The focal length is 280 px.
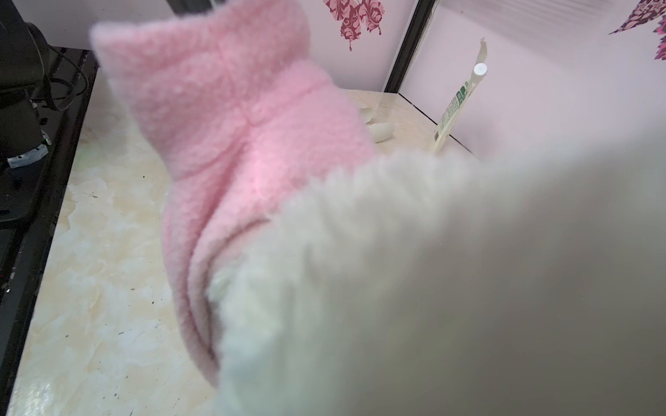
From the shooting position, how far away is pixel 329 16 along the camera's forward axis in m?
0.632

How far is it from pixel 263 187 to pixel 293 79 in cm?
2.5

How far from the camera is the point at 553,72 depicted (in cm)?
53.2

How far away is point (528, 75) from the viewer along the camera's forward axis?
0.566 m

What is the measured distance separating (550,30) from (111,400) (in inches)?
30.96

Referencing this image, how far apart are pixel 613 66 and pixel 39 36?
77.6 centimetres

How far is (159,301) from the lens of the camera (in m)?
0.236

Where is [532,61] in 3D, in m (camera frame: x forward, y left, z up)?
(0.556, -0.404, 0.279)

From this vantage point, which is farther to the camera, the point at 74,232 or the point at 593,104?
the point at 593,104

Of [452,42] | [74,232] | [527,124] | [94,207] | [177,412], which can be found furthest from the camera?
[452,42]

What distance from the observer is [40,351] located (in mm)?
193

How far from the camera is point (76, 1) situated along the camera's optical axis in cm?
43.1

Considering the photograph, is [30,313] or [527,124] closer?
[30,313]

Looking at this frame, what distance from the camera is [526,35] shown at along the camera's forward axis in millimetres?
556

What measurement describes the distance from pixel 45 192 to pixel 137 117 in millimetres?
322

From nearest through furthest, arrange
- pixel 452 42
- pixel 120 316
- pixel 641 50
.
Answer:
pixel 120 316 < pixel 641 50 < pixel 452 42

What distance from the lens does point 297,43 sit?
65 millimetres

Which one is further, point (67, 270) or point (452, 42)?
point (452, 42)

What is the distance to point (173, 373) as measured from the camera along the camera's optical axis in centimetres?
20.8

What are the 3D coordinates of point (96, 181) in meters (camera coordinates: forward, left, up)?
(0.295, 0.258, 0.027)

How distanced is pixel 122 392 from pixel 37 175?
22.3 cm

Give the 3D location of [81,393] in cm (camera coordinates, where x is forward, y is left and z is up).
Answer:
(18.6, 16.2, -11.1)

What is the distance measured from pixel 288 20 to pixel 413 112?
28.55 inches
